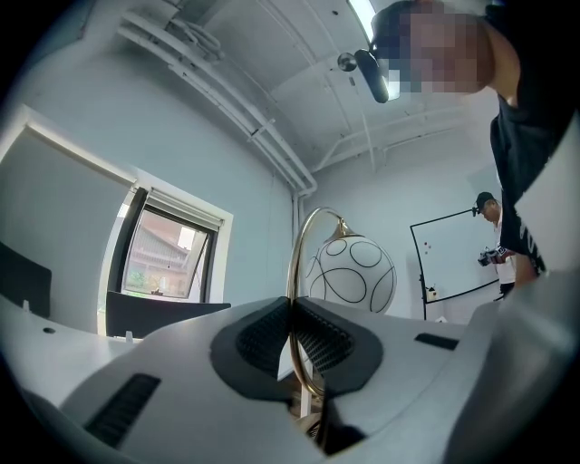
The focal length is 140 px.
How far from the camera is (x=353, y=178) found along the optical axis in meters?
2.155

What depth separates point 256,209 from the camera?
4.867 ft

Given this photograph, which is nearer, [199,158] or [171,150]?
[171,150]

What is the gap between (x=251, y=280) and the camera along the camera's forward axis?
121.2cm

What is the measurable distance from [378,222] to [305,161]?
5.500 ft

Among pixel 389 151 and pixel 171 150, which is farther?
pixel 389 151

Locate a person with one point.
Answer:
(496,235)

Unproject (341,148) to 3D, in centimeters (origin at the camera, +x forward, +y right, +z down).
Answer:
(217.1, 93.5, -152.2)

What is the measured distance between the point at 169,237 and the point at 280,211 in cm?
135.9

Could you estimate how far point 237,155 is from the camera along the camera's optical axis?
4.583 ft

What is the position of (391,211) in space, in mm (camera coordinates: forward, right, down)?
(1681, 1463, -290)

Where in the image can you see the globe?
(349, 276)

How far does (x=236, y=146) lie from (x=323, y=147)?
1607mm

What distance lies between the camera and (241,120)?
119.3cm

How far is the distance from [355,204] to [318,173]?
104.4 cm

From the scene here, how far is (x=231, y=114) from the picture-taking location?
1.126 m

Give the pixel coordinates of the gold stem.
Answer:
(294, 272)

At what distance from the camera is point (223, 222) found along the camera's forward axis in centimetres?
126.9

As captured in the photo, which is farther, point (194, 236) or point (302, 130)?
point (302, 130)

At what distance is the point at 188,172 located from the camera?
34.84 inches
